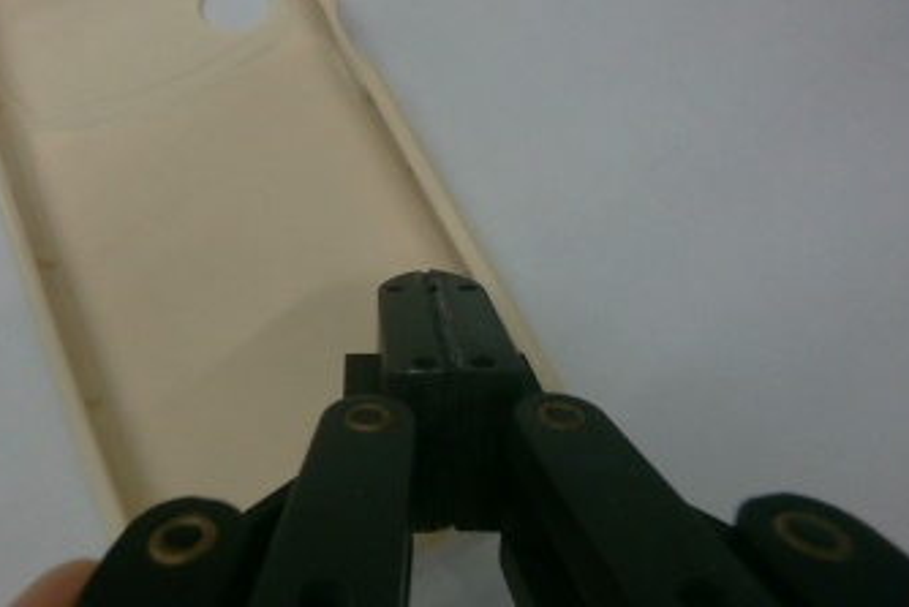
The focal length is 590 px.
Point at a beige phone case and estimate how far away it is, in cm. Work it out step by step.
Pixel: (216, 181)
Edge pixels: (23, 258), (403, 125)
Size in pixels = sqrt((403 - 23)^2 + (258 - 125)^2) = 403 px
True size: about 8.5 cm
Depth = focal length * true size / size in pixels = 590 * 8.5 / 403 = 12.4 cm
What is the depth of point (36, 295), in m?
0.120
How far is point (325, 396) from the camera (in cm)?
11.4
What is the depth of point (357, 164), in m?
0.130
